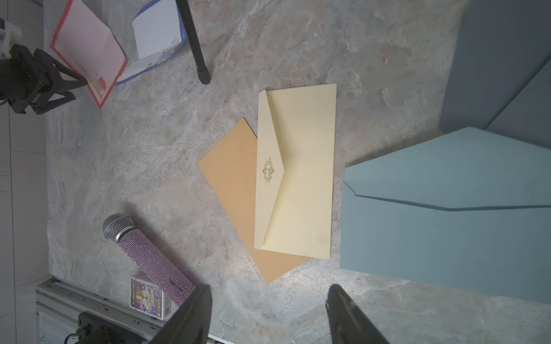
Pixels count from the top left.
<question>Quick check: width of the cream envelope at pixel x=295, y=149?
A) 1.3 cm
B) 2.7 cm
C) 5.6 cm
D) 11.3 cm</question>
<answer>D</answer>
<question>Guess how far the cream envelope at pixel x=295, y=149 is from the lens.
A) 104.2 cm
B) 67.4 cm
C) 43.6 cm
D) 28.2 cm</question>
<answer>D</answer>
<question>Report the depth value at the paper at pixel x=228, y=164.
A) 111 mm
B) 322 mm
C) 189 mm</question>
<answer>B</answer>
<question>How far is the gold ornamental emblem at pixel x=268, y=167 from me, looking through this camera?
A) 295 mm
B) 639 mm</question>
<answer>A</answer>
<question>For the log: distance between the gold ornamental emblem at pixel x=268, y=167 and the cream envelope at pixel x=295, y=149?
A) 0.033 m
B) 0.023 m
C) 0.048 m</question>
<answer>C</answer>
